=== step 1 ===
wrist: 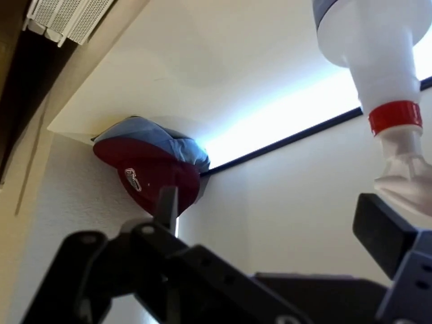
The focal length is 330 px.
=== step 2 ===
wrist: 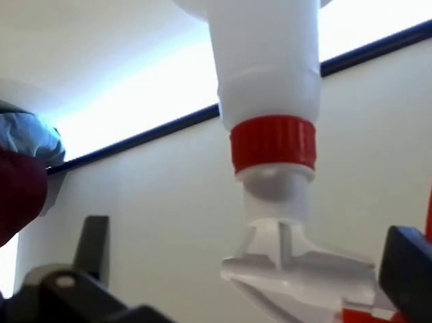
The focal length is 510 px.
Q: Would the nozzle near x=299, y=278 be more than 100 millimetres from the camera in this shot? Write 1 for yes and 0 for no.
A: 1
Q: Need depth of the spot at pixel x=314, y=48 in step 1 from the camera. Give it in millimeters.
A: 522
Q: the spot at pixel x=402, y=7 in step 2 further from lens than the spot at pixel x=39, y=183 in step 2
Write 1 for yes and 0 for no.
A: 0
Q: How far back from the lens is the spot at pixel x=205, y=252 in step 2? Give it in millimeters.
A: 561
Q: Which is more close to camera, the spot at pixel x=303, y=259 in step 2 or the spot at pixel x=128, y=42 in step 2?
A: spot at pixel x=303, y=259 in step 2
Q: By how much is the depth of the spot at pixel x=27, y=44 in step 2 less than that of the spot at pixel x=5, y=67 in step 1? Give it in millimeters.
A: 166
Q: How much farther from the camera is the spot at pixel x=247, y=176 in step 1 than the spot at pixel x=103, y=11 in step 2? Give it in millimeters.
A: 244
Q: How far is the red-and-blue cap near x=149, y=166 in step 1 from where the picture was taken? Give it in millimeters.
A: 725
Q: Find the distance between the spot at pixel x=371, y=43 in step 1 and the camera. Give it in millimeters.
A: 262
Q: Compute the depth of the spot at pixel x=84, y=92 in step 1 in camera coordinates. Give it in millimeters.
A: 629
